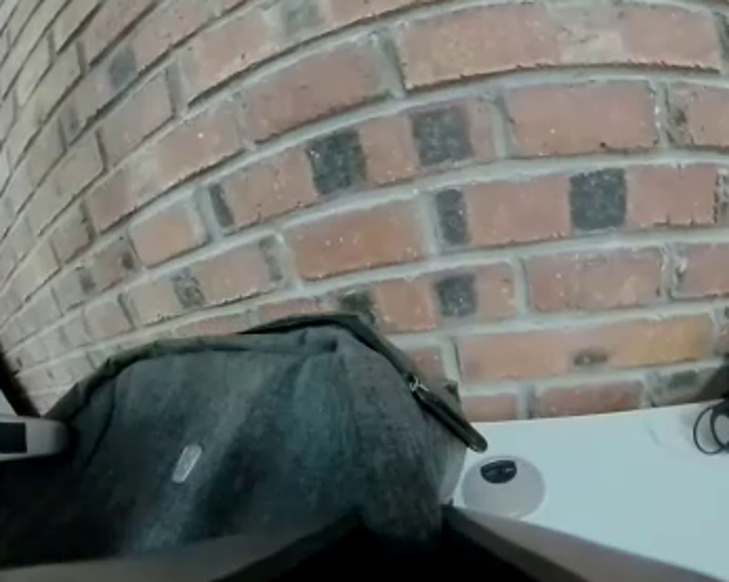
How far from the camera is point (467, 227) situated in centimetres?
22.4

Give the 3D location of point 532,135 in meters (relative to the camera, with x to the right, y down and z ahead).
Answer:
(0.108, -0.108, 0.191)

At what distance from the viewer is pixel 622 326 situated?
0.21m

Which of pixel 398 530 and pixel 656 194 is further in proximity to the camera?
pixel 656 194

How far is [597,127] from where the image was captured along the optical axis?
174mm

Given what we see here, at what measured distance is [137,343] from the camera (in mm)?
376

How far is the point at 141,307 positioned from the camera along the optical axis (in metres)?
0.35

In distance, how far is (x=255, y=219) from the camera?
0.27 metres

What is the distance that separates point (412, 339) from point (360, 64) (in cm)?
21.3

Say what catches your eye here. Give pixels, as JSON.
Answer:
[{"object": "round cable grommet", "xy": [501, 471]}, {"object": "backpack", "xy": [227, 427]}]

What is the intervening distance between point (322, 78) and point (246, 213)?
12.1 centimetres

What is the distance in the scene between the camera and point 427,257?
0.24 meters

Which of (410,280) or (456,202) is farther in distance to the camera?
(410,280)

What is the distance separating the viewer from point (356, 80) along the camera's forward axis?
0.692 ft

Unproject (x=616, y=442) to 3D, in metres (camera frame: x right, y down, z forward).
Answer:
(0.198, 0.113, 0.185)

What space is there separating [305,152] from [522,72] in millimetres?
159

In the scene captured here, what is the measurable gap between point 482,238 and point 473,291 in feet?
0.14

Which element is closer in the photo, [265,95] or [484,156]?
[484,156]
